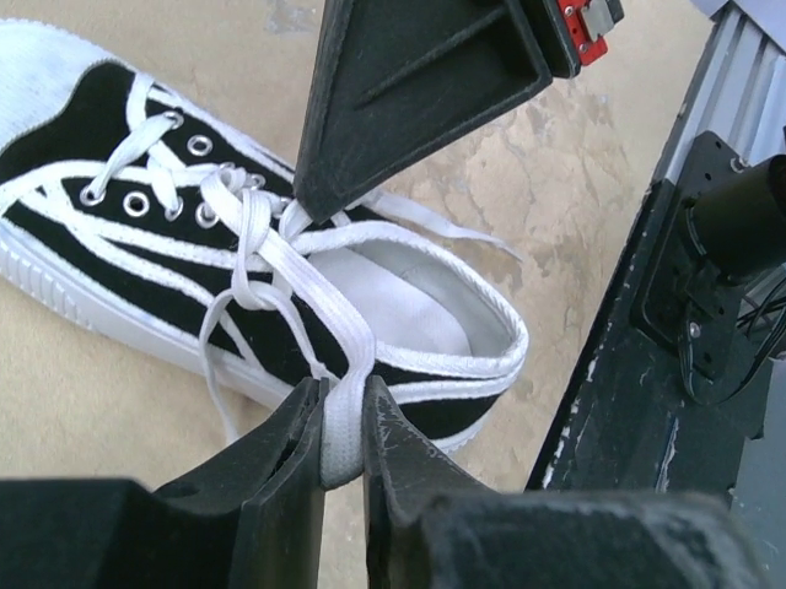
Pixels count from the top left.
Lining my fingers up with the shoe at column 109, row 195 takes a sideways move of eighty-two millimetres to the left.
The axial distance from the jaws to the shoe is sixty-six millimetres.
